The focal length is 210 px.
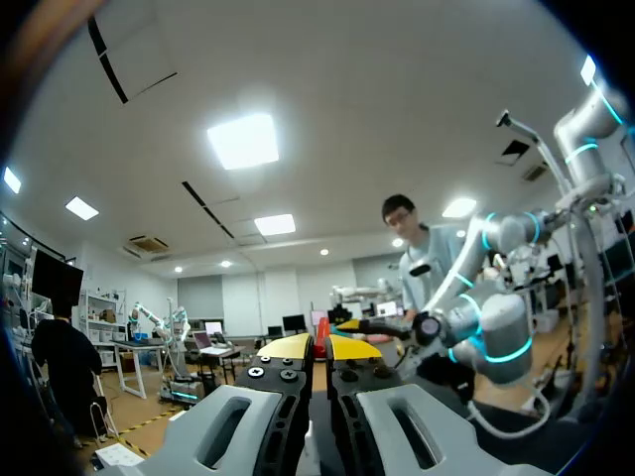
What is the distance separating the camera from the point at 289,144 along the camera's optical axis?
1890mm

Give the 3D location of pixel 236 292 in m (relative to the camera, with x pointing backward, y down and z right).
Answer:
(-5.107, 1.231, -2.240)

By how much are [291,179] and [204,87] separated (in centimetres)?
151.6

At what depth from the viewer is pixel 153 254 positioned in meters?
3.502

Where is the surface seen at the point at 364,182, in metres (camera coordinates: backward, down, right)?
(-2.710, -0.839, 0.572)

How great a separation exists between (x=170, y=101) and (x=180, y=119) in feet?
0.715

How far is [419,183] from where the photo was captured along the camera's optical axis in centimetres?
283.9

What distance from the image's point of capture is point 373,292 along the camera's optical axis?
205.5 cm

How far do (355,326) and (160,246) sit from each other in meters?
4.339

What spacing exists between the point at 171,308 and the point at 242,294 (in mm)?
2758

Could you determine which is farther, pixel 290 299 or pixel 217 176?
pixel 290 299

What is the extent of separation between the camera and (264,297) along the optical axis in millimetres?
5093

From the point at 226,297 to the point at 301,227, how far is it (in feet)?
10.067

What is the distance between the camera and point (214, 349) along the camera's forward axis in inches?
83.29

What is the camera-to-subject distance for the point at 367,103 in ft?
4.987

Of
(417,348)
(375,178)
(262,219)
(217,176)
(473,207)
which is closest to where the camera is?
(417,348)

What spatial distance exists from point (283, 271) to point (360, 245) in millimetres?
1992

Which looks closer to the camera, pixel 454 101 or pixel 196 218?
pixel 454 101

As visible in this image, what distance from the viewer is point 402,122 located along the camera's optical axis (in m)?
1.740

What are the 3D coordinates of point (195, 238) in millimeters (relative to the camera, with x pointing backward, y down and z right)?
(-3319, -121, -2281)

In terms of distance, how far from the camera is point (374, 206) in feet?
11.056

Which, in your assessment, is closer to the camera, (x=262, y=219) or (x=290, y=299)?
(x=262, y=219)

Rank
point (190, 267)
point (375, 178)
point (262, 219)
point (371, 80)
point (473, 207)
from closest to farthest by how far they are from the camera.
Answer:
point (371, 80) < point (375, 178) < point (262, 219) < point (473, 207) < point (190, 267)
